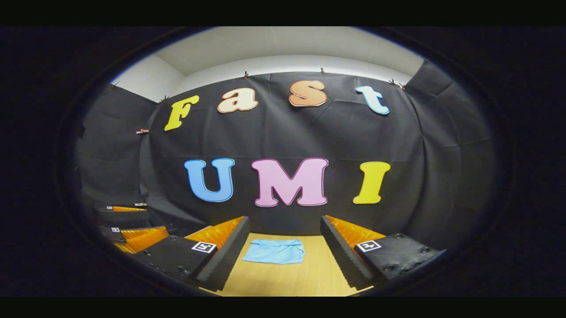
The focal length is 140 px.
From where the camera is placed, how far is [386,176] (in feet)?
1.915

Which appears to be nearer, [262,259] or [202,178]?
[262,259]

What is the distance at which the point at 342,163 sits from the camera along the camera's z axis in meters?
0.605

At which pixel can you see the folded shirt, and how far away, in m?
(275, 251), 0.595 m

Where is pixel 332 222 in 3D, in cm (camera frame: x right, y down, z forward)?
(5.2, 6.4, 12.5)

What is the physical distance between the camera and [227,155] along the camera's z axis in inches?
25.48

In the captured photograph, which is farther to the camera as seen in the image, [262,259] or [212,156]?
[212,156]

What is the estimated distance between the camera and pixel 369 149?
57.5 cm

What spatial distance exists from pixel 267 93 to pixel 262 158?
0.393 m

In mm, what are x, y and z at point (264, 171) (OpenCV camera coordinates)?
(-89, 8, 638)

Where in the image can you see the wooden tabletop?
[283, 278]

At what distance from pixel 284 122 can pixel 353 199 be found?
57.7 cm

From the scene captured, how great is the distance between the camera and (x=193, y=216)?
68.3 centimetres

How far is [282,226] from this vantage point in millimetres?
714

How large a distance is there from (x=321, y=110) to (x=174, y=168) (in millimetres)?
871

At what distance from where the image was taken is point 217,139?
63.4cm

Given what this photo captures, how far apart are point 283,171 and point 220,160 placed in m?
0.334

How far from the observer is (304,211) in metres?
0.675
